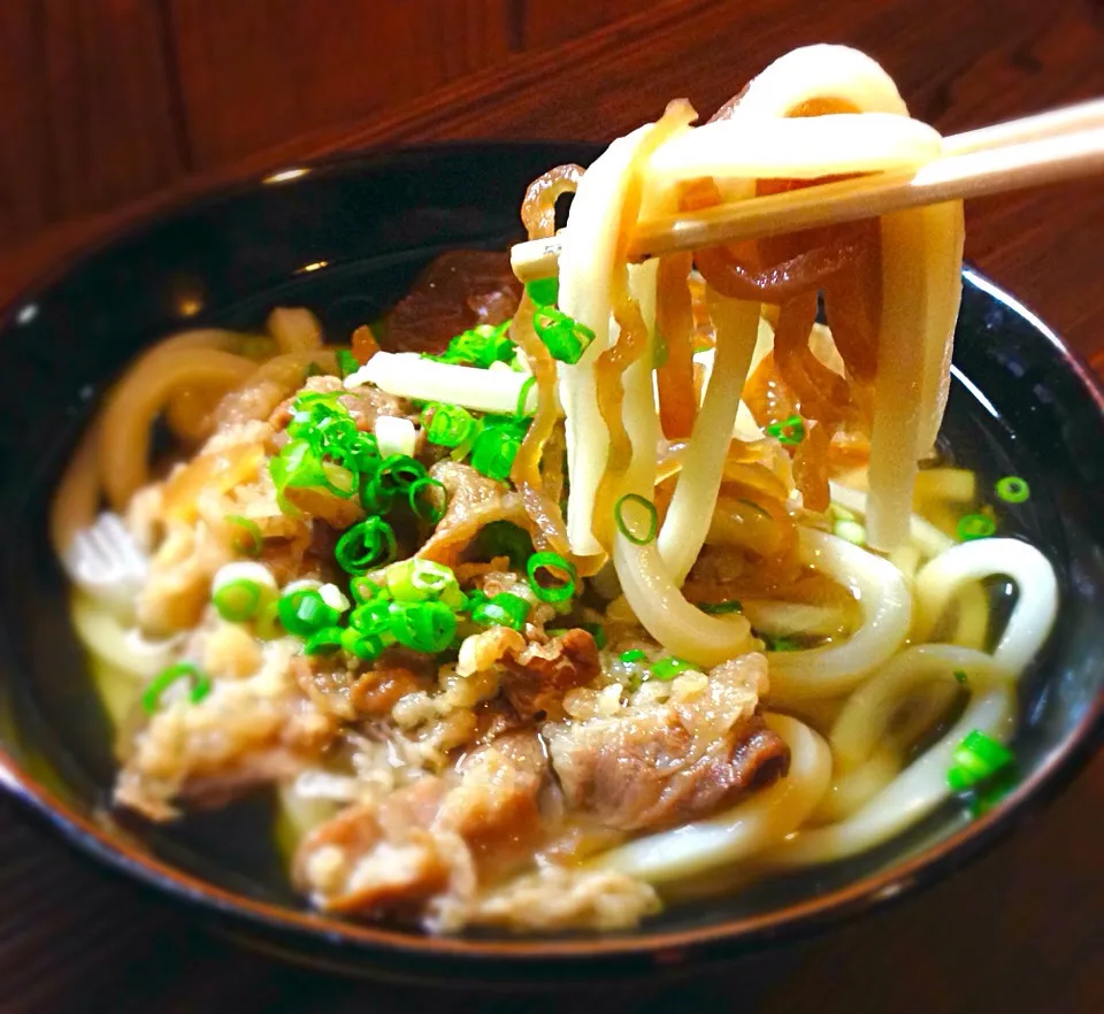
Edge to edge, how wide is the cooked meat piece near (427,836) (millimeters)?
Approx. 20 mm
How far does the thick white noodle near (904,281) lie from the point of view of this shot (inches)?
Approx. 9.8 in
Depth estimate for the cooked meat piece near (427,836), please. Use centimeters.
Approx. 23.8 cm
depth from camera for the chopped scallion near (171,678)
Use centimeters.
Approx. 23.4 cm
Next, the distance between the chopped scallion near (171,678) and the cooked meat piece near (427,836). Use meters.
Approx. 0.045 m
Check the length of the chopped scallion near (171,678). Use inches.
Approx. 0.4 in
